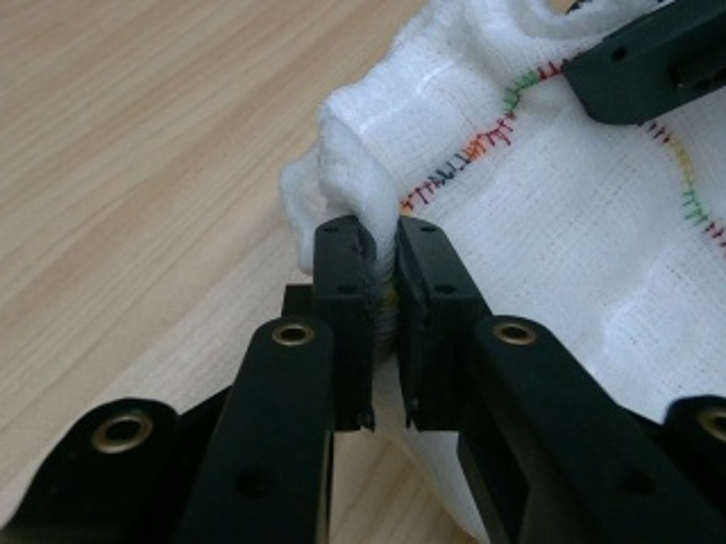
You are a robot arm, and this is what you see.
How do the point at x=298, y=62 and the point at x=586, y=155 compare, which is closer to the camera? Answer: The point at x=586, y=155 is nearer.
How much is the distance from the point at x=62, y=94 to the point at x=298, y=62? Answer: About 9.5 cm.
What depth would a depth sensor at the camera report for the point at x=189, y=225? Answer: Estimated at 16.2 cm.
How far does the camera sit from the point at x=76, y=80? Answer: The point at x=76, y=80 sits about 19.2 cm away.
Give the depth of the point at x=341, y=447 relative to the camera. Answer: It's 13.1 cm away.
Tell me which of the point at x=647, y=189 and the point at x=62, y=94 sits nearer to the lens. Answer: That's the point at x=647, y=189.
